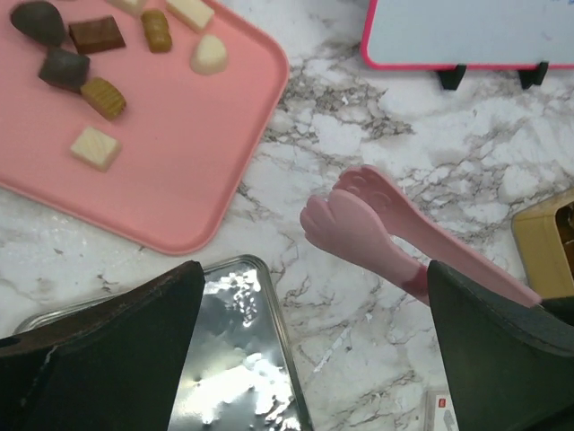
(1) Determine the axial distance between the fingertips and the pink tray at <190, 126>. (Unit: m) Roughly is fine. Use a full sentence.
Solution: In the gripper's forward direction, the gap from the tips to the pink tray at <190, 126> measures 0.19 m.
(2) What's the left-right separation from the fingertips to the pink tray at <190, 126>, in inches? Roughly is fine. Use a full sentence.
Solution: The off-center distance of the pink tray at <190, 126> from the gripper centerline is 4 in left.
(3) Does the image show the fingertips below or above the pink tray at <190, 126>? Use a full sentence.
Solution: The fingertips appear below the pink tray at <190, 126> in the image.
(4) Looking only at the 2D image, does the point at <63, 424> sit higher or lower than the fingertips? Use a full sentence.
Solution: The point at <63, 424> is lower in the 2D image.
